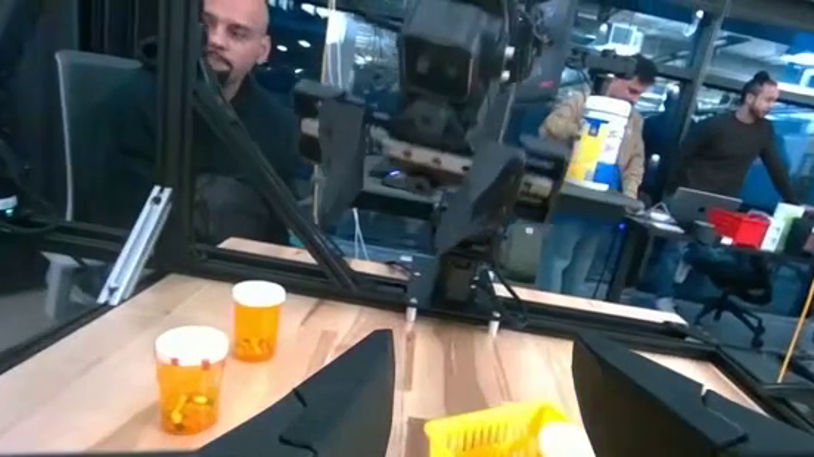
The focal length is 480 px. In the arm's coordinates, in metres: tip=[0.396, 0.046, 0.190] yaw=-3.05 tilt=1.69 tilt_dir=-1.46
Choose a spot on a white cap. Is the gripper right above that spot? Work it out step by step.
White cap: pixel (189, 345)
Spot straight below the gripper: below the picture
Error right in the picture ≈ -0.172 m
Error up in the picture ≈ 0.206 m
Picture right, in the arm's axes = (cos(yaw), sin(yaw)) = (cos(-3.05), sin(-3.05)) = (-0.996, -0.091)
Picture up, in the arm's axes = (-sin(yaw), cos(yaw)) = (0.091, -0.996)
Move = error right * picture right + error up * picture up = -0.172 * (-0.996, -0.091) + 0.206 * (0.091, -0.996) = (0.190, -0.190) m
New position = tip + move = (0.396, 0.046) + (0.190, -0.190) = (0.586, -0.144) m
Length of the move = sqrt(0.190^2 + (-0.190)^2) = 0.269 m
Lined up (within 0.02 m)? 0.269 >= 0.02, so no
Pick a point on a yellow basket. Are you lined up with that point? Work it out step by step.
Yellow basket: pixel (484, 447)
Spot straight below the gripper: below the picture
Error right in the picture ≈ 0.043 m
Error up in the picture ≈ 0.195 m
Picture right, in the arm's axes = (cos(yaw), sin(yaw)) = (cos(-3.05), sin(-3.05)) = (-0.996, -0.091)
Picture up, in the arm's axes = (-sin(yaw), cos(yaw)) = (0.091, -0.996)
Move = error right * picture right + error up * picture up = 0.043 * (-0.996, -0.091) + 0.195 * (0.091, -0.996) = (-0.025, -0.198) m
New position = tip + move = (0.396, 0.046) + (-0.025, -0.198) = (0.371, -0.152) m
Length of the move = sqrt((-0.025)^2 + (-0.198)^2) = 0.200 m
Lined up (within 0.02 m)? 0.200 >= 0.02, so no
